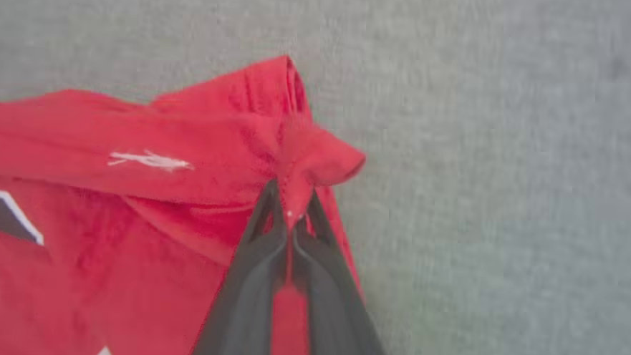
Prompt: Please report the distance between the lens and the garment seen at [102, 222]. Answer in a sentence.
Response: Looking through the camera, the garment seen at [102, 222] is about 15.5 cm away.

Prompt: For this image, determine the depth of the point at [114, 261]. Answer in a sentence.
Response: The point at [114, 261] lies at roughly 15.2 cm from the camera.

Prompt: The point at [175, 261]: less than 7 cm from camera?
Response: No

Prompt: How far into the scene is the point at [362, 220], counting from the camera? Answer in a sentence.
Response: The depth at the point at [362, 220] is 14.4 cm.

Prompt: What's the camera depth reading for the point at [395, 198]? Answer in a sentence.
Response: The z-distance from the camera to the point at [395, 198] is 14.4 cm.

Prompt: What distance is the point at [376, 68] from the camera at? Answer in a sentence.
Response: The point at [376, 68] sits 15.0 cm from the camera.

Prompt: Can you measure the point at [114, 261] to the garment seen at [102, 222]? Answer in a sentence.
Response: The real-world distance between the point at [114, 261] and the garment seen at [102, 222] is approximately 1.9 cm.

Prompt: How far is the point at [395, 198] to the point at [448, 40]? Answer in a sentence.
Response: The segment joining the point at [395, 198] and the point at [448, 40] has a length of 6.9 cm.

